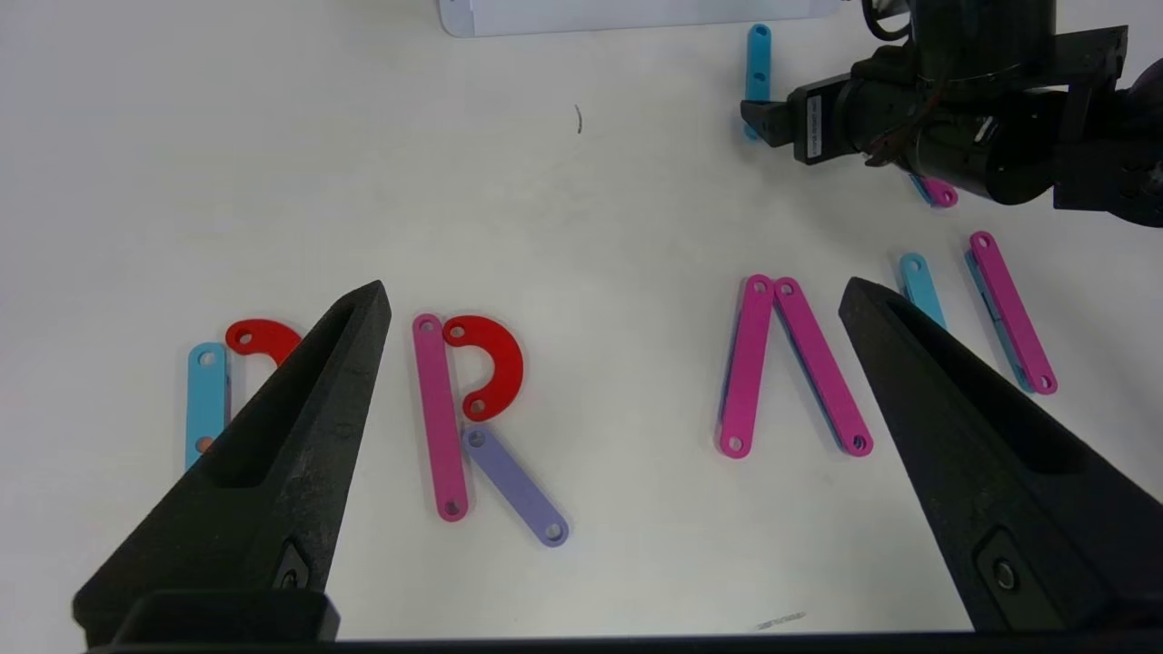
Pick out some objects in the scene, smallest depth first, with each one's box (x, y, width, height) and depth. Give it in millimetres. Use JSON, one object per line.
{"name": "magenta plastic strip", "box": [413, 314, 56, 207], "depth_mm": 353}
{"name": "red curved plastic piece", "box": [225, 319, 76, 47], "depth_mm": 359}
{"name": "purple plastic strip", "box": [462, 424, 107, 124], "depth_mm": 359}
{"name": "red curved plastic piece", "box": [442, 315, 81, 106], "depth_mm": 368}
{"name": "magenta plastic strip", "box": [719, 275, 55, 184], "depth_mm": 382}
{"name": "magenta plastic strip", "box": [772, 277, 102, 180], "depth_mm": 384}
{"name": "magenta plastic strip", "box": [969, 231, 90, 163], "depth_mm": 426}
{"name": "purple plastic strip", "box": [919, 177, 40, 31], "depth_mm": 473}

